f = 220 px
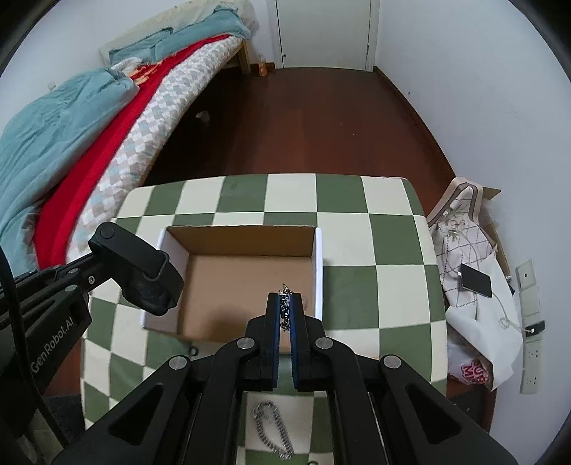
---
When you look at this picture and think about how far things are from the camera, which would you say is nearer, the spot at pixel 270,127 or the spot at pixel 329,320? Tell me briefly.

The spot at pixel 329,320.

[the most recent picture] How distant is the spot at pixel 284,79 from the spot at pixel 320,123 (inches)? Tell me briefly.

About 30.5 inches apart.

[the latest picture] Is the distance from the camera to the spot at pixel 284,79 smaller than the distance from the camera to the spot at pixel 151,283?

no

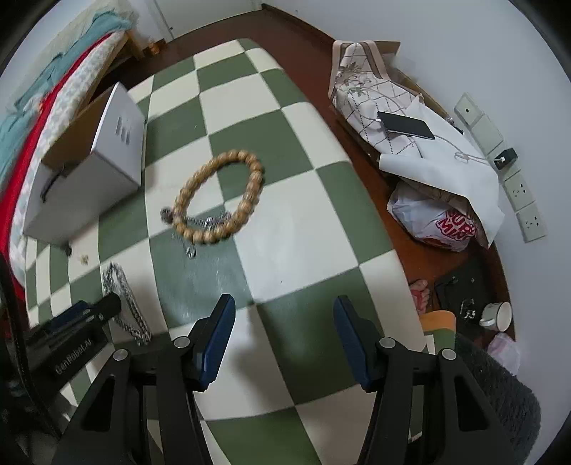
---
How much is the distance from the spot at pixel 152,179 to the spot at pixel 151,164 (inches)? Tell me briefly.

0.8 inches

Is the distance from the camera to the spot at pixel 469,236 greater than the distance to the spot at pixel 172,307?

yes

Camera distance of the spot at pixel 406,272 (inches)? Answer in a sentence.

The depth is 22.1 inches.

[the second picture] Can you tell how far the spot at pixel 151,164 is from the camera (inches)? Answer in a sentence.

I'd estimate 7.4 inches.

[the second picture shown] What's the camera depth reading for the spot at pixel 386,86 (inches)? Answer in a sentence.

It's 19.6 inches away.

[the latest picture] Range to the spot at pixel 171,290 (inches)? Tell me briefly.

6.1 inches.

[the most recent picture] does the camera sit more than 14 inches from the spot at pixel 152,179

no

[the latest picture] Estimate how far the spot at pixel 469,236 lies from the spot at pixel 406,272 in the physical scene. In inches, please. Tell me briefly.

Just about 8.6 inches.

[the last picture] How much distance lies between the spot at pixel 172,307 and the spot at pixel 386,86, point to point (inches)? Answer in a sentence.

I'd say 29.5 inches.

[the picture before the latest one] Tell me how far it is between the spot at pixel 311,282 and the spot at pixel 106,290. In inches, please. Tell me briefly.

Roughly 13.4 inches.

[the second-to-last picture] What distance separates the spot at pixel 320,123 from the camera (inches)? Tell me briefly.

Roughly 44.0 inches.

